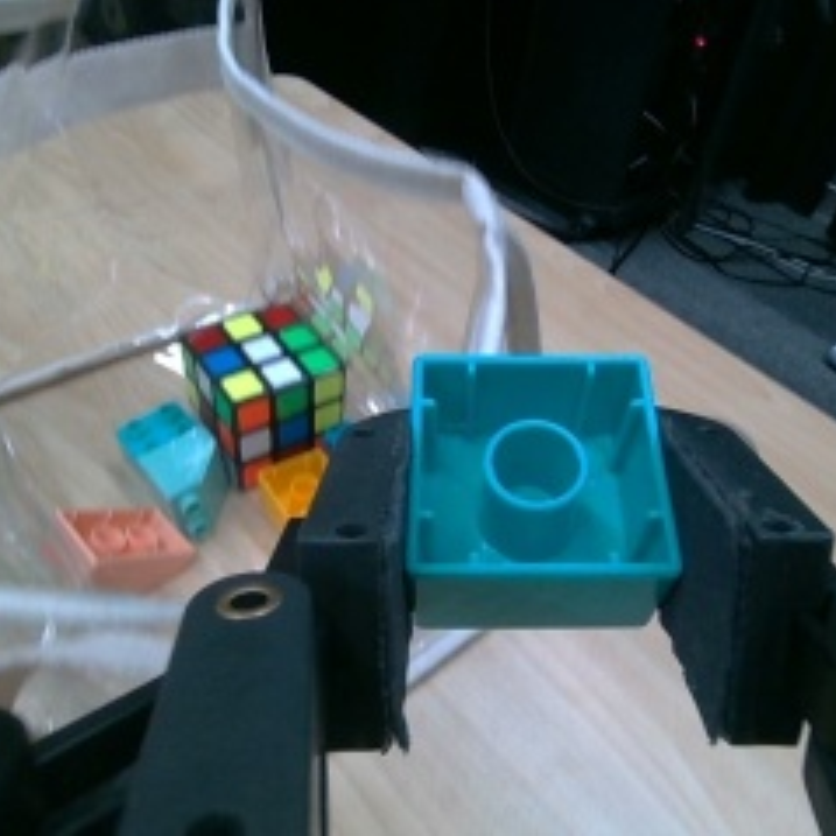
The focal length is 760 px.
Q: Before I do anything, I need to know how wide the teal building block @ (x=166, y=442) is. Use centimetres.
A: 3.0
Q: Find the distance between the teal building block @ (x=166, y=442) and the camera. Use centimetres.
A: 34.1
